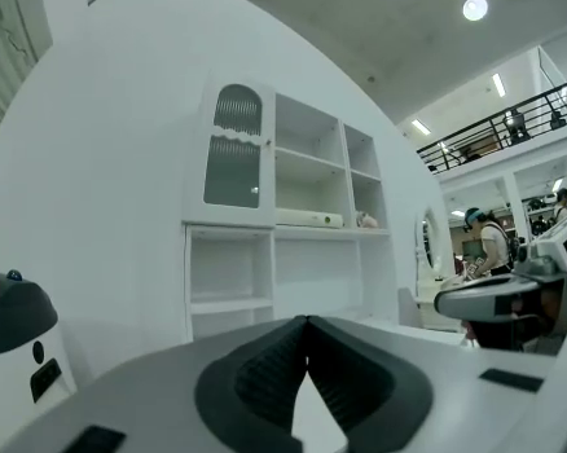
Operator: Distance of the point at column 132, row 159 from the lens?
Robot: It's roughly 0.69 m from the lens.
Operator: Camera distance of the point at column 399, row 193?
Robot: Somewhere near 1.47 m.
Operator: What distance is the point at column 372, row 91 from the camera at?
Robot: Close to 3.87 m.
